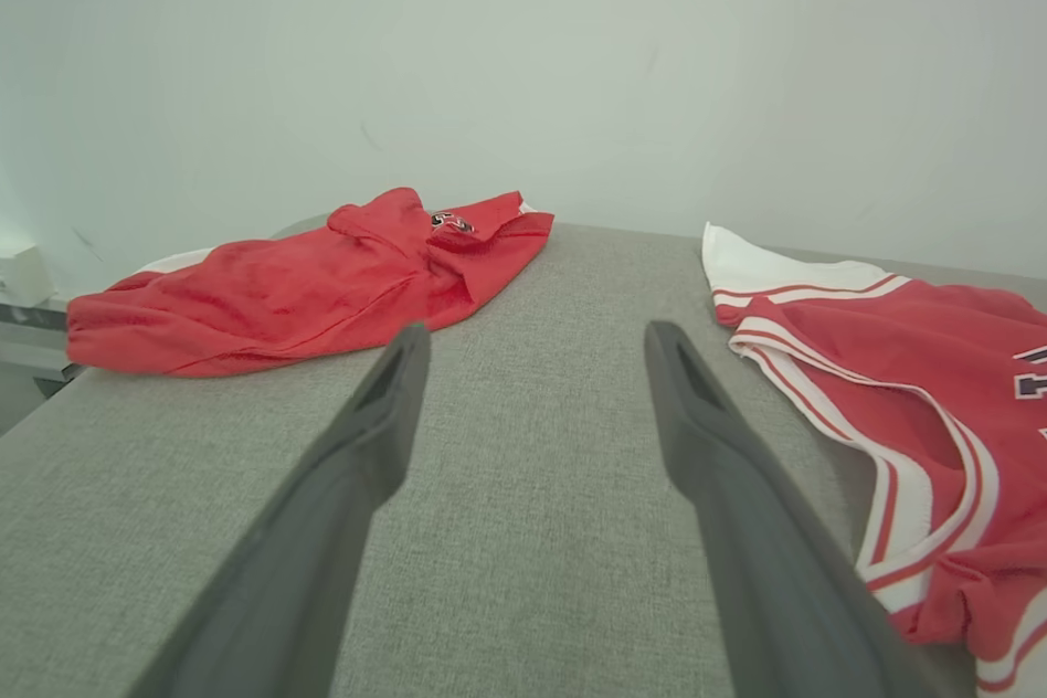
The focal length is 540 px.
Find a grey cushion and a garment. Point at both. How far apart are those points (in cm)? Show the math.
Grey cushion: pixel (537, 591), depth ~ 19.7 cm
Garment: pixel (257, 304), depth ~ 30.9 cm
Difference in the image plane ~ 18.9 cm
Depth difference = 30.9 - 19.7 = 11.2 cm
Distance = sqrt(difference in the image plane**2 + depth difference**2) = sqrt(18.9**2 + 11.2**2) = 22.0 cm
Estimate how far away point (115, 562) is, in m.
0.20
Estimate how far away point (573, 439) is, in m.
0.25
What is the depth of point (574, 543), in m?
0.21
